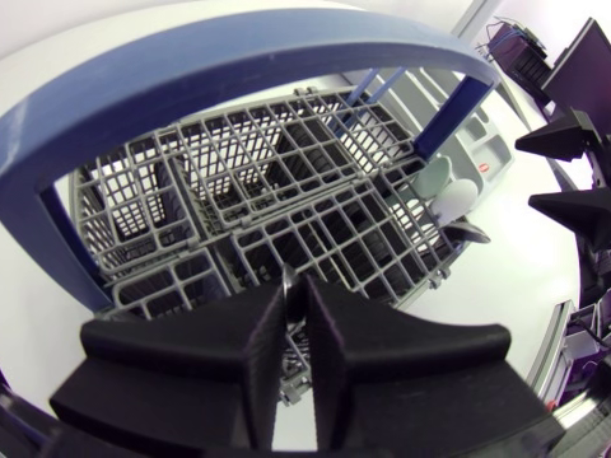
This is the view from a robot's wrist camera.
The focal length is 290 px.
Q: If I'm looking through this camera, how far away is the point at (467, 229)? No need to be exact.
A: 16 centimetres
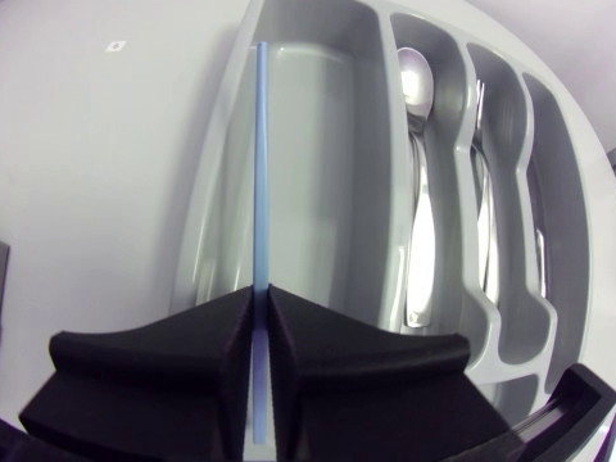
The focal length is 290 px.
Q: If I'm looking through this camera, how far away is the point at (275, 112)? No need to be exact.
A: 18 centimetres
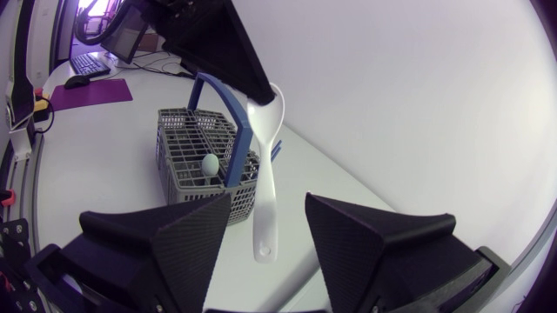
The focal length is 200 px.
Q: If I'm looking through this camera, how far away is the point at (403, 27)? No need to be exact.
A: 47 centimetres
